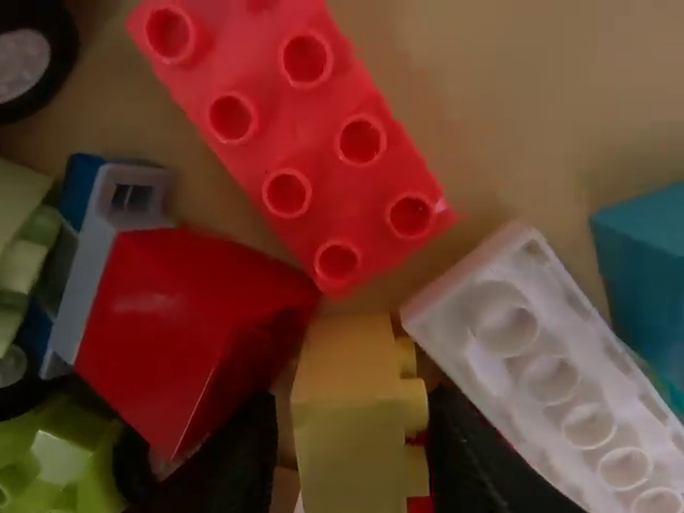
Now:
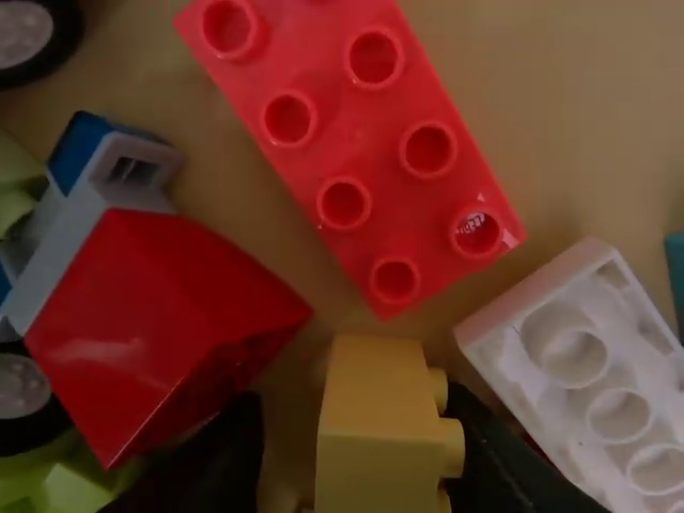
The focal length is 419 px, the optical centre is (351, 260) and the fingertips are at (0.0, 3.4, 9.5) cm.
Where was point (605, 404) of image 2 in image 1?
[540, 370]
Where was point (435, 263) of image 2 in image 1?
[374, 245]
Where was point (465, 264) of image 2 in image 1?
[401, 245]
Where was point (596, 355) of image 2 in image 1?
[528, 326]
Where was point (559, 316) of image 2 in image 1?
[491, 292]
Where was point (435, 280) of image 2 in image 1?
[375, 261]
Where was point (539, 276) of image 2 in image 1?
[471, 256]
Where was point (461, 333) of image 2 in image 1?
[404, 311]
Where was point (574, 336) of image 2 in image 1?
[507, 309]
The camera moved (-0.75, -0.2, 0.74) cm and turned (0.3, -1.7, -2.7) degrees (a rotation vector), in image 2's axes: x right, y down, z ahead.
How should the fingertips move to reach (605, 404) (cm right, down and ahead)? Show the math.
In image 1: (540, 370)
Lens distortion: small
Corrected for the turn = (540, 370) rotated by (-0.3, 1.7, 2.7) degrees = (550, 383)
Disparity in x = 550 - 605 = -55 px
Pixels from centre = 550 - 351 = 199 px
Depth = (focal length * move right - pixels from centre * move ahead) / disparity = (419 * (-0.75) - 199 * 0.74) / (-55) = (-314.25 - 147.26) / (-55) = -461.51 / (-55) = 8.4 cm
Right of the camera = (x - centre x) * depth / focal length = (605 - 351) * 8.4 / 419 = 5.1 cm
Down from the camera = (y - centre y) * depth / focal length = (404 - 260) * 8.4 / 419 = 2.9 cm
Offset = (right, down, depth) - fingertips = (5.1, 2.9, 8.4) - (0.0, 3.4, 9.5) = (5.1, -0.5, -1.1) cm
Would closing now pinch that exact spot? no
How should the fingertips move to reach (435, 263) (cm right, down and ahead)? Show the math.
In image 1: (374, 245)
Lens distortion: small
Corrected for the turn = (374, 245) rotated by (-0.3, 1.7, 2.7) degrees = (387, 249)
Disparity in x = 387 - 435 = -48 px
Pixels from centre = 387 - 351 = 36 px
Depth = (focal length * move right - pixels from centre * move ahead) / disparity = (419 * (-0.75) - 36 * 0.74) / (-48) = (-314.25 - 26.64) / (-48) = -340.89 / (-48) = 7.1 cm
Right of the camera = (x - centre x) * depth / focal length = (435 - 351) * 7.1 / 419 = 1.4 cm
Down from the camera = (y - centre y) * depth / focal length = (263 - 260) * 7.1 / 419 = 0.1 cm
Offset = (right, down, depth) - fingertips = (1.4, 0.1, 7.1) - (0.0, 3.4, 9.5) = (1.4, -3.3, -2.4) cm
Would closing now pinch that exact spot? no
